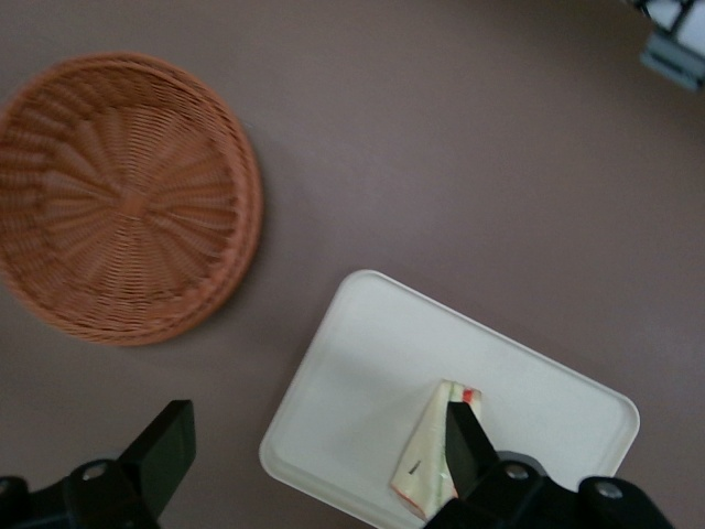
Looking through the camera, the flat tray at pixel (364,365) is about 19.2 inches away.
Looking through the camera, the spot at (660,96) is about 18.5 inches away.
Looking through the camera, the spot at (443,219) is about 18.8 inches away.
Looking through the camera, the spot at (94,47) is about 18.5 inches away.
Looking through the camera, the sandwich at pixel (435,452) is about 18.3 inches away.
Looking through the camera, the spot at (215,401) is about 19.3 inches away.
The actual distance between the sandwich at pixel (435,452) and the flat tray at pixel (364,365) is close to 4.8 inches.
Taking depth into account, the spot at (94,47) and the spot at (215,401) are 16.4 inches apart.
